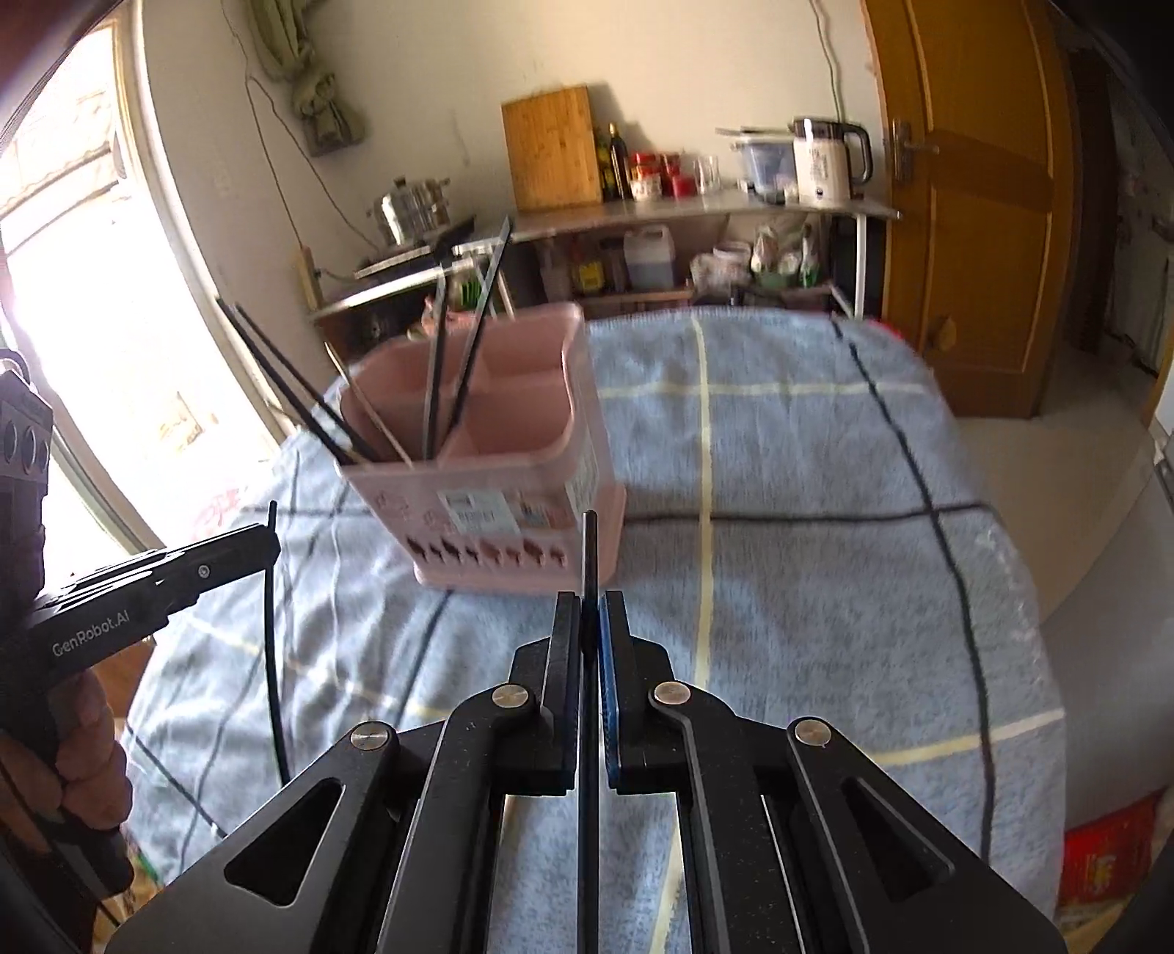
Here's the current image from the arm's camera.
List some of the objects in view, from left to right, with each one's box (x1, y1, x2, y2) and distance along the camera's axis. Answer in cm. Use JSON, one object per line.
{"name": "pink plastic utensil holder", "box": [340, 304, 626, 594], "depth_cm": 23.2}
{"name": "stainless steel pot", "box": [375, 178, 451, 247], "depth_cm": 115.8}
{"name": "wooden cutting board", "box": [502, 86, 602, 211], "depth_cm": 114.8}
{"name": "clear plastic container", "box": [538, 239, 574, 303], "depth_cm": 140.7}
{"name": "dark glass bottle", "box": [609, 123, 632, 200], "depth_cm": 114.2}
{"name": "clear plastic container", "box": [624, 225, 675, 291], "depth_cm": 131.3}
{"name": "clear plastic container", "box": [734, 135, 798, 200], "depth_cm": 94.2}
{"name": "white electric kettle", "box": [790, 117, 873, 205], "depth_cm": 77.0}

